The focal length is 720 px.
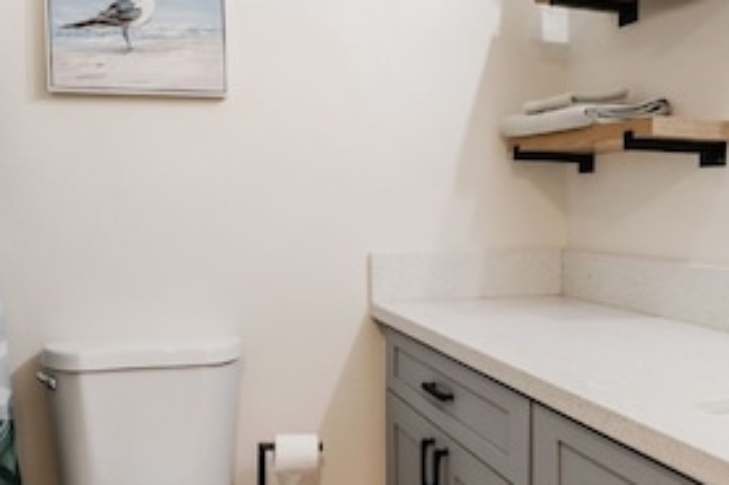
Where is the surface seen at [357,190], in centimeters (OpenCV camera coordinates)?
(-2, -15, 192)

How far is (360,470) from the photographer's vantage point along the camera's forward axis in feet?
6.59

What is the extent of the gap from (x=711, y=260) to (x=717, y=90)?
373 millimetres

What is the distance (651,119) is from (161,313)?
4.02 ft

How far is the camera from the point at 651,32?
1728 mm

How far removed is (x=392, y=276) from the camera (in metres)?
1.94

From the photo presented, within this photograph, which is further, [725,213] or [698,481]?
[725,213]

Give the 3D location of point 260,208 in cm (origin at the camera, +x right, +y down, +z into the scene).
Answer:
(-27, -10, 185)

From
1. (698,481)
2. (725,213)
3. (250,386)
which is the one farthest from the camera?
(250,386)

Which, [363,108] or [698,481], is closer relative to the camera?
[698,481]

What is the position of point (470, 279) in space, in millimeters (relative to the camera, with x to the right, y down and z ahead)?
(296, 94, 2007)

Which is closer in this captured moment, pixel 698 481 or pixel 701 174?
pixel 698 481

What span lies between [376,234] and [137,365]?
685 millimetres

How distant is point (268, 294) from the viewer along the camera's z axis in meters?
1.88

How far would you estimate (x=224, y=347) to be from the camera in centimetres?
172

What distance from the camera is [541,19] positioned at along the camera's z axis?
202 centimetres

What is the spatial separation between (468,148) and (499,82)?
8.4 inches

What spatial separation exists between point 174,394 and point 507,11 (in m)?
1.35

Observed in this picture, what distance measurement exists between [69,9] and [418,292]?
3.72 ft

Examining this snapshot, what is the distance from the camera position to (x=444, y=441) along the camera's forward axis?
5.21 ft

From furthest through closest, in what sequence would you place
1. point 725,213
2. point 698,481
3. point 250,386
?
point 250,386
point 725,213
point 698,481

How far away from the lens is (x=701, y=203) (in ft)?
5.24

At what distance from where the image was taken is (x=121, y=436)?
65.2 inches
